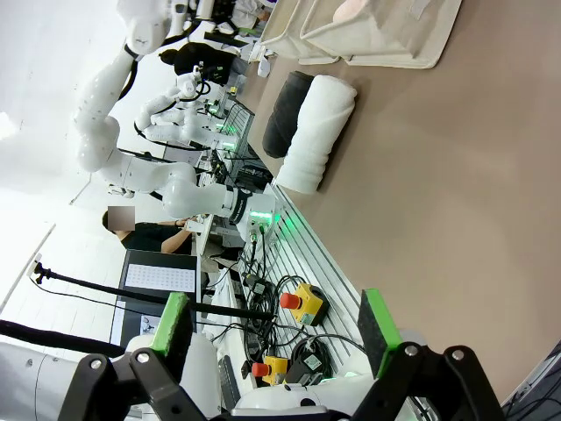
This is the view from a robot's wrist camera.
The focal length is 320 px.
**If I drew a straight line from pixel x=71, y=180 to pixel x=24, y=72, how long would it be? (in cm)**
207.4

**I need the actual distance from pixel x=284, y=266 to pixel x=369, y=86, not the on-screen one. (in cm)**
62.5

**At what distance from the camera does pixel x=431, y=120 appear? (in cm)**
35.8

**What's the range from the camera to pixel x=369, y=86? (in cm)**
50.8

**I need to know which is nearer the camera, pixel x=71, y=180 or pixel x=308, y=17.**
pixel x=308, y=17

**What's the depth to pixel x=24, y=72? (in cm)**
343.8

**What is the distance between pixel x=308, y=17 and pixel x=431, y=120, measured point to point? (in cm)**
35.0

